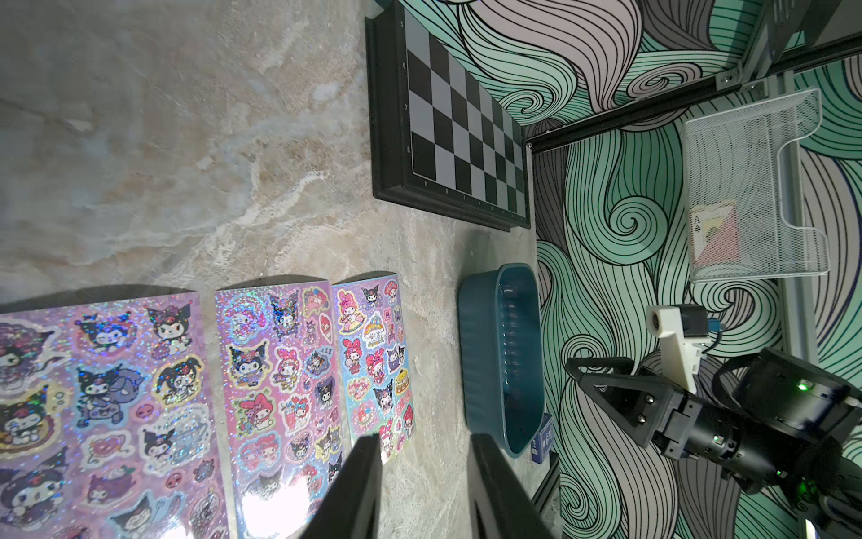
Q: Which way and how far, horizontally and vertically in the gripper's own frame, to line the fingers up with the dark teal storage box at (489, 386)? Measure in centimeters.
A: 7.9 right; 19.5 down
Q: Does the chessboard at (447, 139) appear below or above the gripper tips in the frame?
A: above
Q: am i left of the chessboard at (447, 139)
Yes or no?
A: yes
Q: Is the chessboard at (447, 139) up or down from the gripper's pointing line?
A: up
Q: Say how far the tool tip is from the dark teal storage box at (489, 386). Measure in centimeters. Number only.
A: 29.8
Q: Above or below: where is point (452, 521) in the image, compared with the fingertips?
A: below
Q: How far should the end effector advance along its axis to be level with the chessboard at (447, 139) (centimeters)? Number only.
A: 32.6
